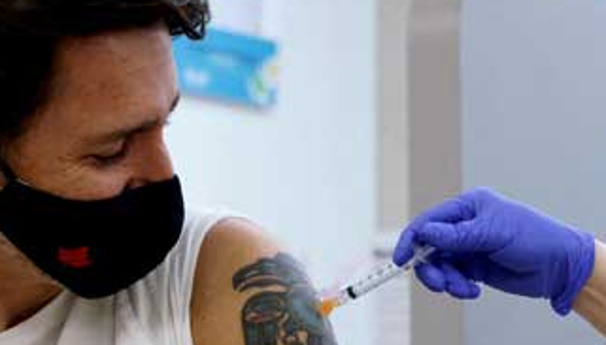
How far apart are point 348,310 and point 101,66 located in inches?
72.6

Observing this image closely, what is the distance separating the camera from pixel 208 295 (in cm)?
143

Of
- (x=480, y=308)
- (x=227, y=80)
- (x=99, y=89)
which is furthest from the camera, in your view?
(x=227, y=80)

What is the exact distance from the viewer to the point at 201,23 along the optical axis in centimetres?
152

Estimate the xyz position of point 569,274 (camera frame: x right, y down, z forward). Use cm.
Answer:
(27, 11, 151)

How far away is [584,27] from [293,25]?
145 cm

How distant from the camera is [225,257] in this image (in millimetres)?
1460

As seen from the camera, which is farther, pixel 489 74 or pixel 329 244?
pixel 329 244

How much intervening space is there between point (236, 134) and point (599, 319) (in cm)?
161

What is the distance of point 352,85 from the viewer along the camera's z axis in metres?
3.28

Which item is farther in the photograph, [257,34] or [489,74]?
[257,34]

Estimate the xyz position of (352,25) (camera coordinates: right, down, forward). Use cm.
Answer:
(11, -32, 327)

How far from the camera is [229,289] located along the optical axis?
1428mm

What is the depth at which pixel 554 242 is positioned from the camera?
58.6 inches

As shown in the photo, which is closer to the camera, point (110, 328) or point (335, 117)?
point (110, 328)

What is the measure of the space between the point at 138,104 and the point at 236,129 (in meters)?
1.69

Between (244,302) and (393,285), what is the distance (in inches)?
56.7

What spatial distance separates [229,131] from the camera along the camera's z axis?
305 cm

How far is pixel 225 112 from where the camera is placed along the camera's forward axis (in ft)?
9.98

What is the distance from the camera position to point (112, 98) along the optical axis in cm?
137

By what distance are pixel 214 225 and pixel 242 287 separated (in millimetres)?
94

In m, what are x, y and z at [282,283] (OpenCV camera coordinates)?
(-0.02, 0.11, 1.44)

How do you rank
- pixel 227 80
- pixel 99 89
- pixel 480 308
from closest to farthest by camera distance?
pixel 99 89
pixel 480 308
pixel 227 80
